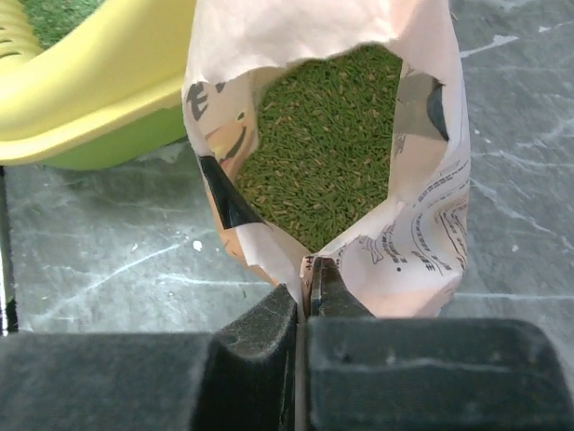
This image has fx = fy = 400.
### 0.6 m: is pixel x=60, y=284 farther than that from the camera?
No

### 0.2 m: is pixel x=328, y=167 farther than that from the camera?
Yes

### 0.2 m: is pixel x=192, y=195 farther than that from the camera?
Yes

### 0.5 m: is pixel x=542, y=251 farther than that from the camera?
No

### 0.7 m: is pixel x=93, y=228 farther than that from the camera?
No

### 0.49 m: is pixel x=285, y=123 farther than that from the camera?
No

